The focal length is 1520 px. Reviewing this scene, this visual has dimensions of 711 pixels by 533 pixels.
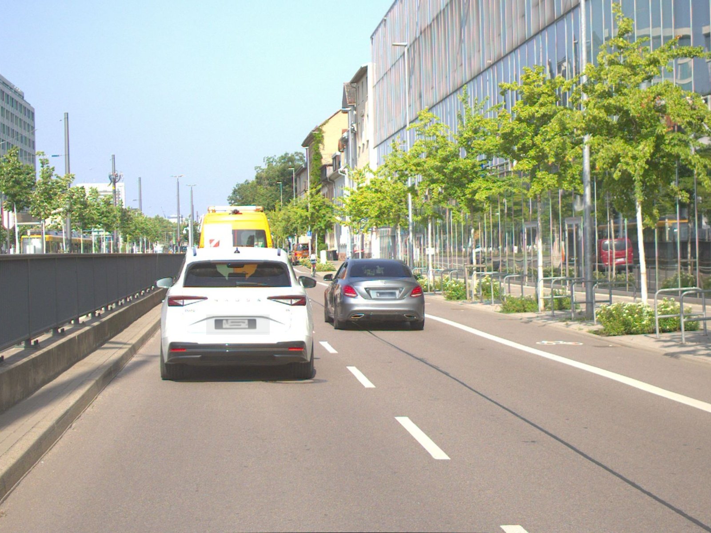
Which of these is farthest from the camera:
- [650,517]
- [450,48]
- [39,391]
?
[450,48]

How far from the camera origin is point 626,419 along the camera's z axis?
15.3 meters

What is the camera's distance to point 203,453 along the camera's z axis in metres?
12.6

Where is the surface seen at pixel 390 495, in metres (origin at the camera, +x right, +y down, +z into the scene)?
(0.24, 1.55, 10.40)

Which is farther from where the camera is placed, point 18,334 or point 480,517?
point 18,334

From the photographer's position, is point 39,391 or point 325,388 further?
point 325,388

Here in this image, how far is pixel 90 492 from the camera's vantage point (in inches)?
413

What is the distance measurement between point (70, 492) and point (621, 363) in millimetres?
13852

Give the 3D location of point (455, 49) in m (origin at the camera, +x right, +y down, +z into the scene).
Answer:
(5.13, -11.08, 78.20)

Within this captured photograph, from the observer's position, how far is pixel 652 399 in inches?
685

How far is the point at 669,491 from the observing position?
1058 cm

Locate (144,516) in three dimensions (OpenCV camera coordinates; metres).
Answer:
(-1.33, 1.56, 9.55)

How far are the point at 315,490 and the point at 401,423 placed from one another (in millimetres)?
4175

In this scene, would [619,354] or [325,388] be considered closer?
[325,388]

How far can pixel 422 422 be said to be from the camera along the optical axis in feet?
48.7

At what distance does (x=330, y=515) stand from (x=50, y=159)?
6919 cm

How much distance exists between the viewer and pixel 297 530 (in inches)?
358

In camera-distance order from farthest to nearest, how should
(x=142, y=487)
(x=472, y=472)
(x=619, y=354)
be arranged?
(x=619, y=354)
(x=472, y=472)
(x=142, y=487)

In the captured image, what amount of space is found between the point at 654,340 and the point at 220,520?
19.4 metres

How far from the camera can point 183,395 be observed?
1764 cm

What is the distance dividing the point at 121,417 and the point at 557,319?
22160 mm

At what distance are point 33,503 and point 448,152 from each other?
4957 cm

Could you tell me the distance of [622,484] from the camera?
11.0 m
